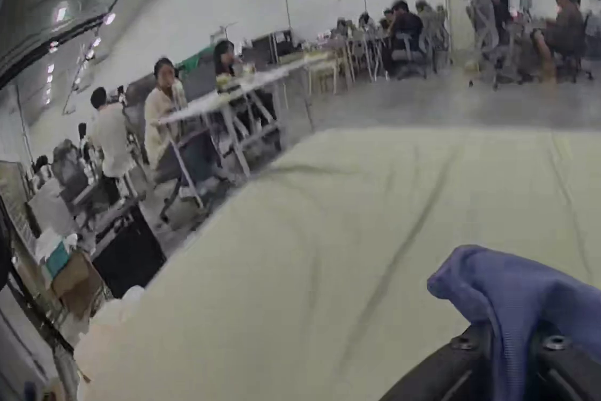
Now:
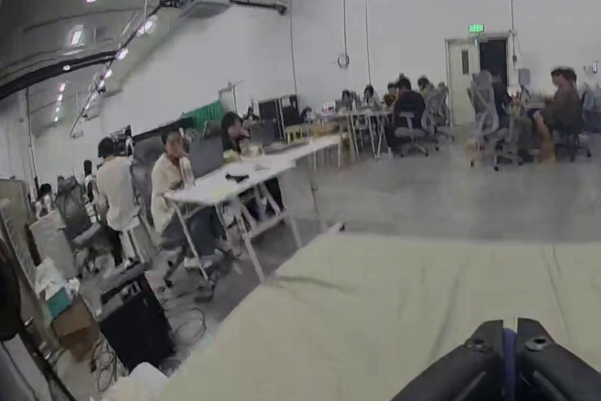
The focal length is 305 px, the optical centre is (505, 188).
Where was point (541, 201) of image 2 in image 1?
[541, 116]
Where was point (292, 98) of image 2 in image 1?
[287, 33]
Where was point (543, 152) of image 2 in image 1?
[544, 73]
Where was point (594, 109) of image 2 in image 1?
[598, 35]
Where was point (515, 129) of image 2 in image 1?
[515, 47]
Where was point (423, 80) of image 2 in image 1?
[421, 3]
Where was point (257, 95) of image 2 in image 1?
[250, 34]
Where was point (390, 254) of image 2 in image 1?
[382, 142]
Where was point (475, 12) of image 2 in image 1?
out of view
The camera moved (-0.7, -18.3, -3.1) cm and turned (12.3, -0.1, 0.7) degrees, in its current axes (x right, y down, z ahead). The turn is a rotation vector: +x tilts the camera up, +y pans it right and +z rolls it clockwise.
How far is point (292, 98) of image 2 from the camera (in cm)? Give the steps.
Same point in image 1: (287, 33)
Lens distortion: too large to triangulate
Depth ≈ 678.1 cm
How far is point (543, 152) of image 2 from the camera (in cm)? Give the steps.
Same point in image 1: (544, 73)
Lens distortion: too large to triangulate
Depth ≈ 408.6 cm
